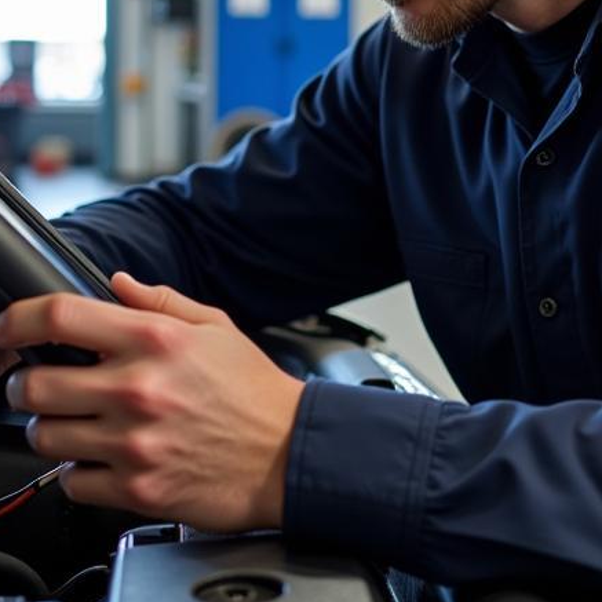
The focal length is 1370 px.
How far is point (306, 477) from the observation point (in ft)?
2.47

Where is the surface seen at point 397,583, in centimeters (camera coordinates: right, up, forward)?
(7, -19, 94)

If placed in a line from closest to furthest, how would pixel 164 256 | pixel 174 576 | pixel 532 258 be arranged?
pixel 174 576 → pixel 532 258 → pixel 164 256

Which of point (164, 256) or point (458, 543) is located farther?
point (164, 256)

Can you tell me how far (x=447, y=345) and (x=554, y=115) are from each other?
29 cm

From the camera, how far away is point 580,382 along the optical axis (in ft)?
3.77

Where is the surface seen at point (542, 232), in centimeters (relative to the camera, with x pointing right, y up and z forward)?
(20, 6, 114)

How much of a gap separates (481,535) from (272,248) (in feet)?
2.49

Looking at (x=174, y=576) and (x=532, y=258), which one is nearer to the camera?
(x=174, y=576)

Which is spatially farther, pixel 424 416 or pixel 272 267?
pixel 272 267

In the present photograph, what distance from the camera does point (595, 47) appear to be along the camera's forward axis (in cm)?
109

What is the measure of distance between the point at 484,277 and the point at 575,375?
149 mm

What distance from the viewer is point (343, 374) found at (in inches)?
53.5

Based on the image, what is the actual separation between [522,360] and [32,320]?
56cm

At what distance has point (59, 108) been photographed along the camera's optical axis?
11144 mm

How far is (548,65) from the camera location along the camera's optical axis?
1.23m

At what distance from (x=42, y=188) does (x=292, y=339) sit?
777 cm

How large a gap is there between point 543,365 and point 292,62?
7210 mm

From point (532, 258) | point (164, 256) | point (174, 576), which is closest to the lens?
point (174, 576)

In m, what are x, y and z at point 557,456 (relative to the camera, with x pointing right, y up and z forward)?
(0.14, -0.08, 0.74)

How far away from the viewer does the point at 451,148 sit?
1.31 m

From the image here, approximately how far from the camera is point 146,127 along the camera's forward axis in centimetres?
923

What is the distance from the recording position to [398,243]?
1.42 m
